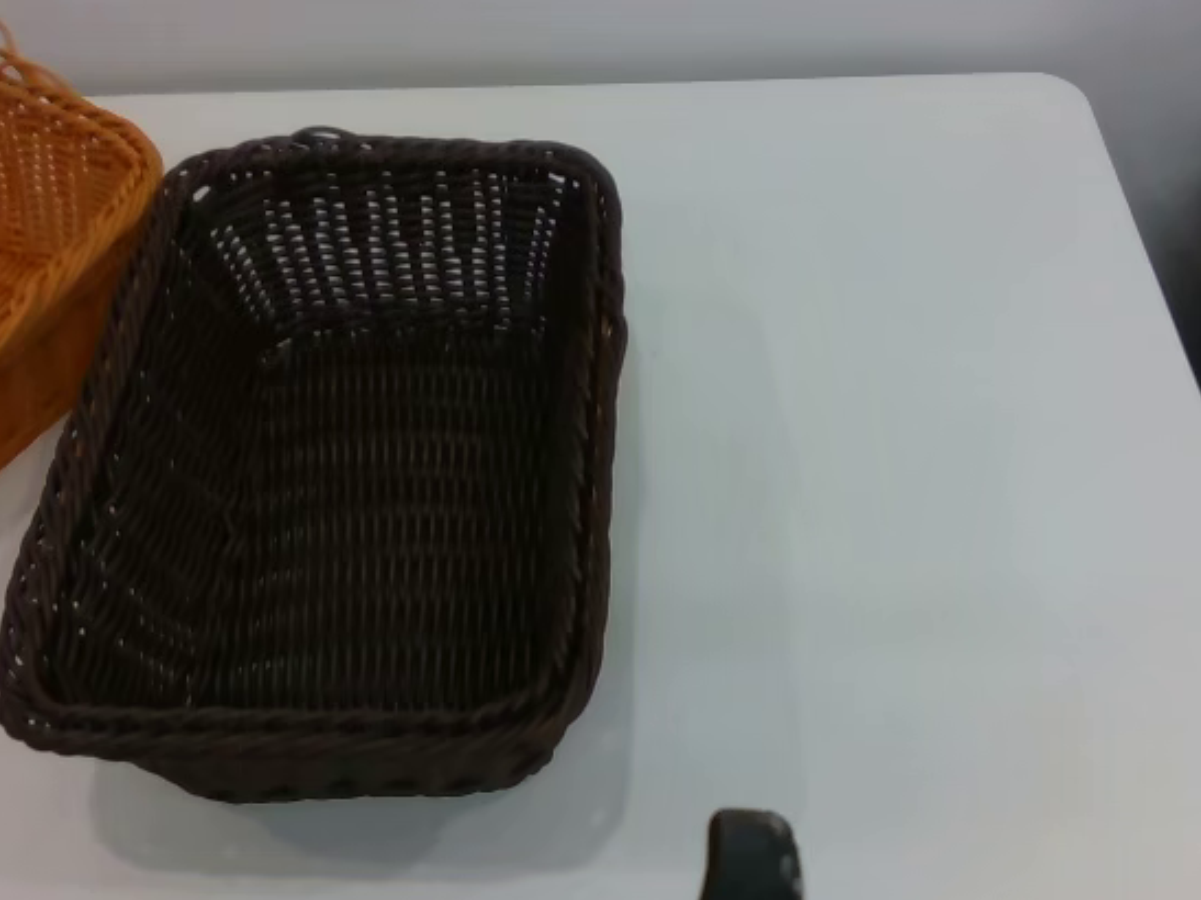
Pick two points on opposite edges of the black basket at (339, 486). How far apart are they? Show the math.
True span ≈ 20.6 cm
Edge pixels: (57, 448), (611, 488)
Apparent span = √((611 − 57)² + (488 − 448)²) = 555 px
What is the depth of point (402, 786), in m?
0.481
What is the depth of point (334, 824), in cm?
49.9
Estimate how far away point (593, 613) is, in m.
0.439
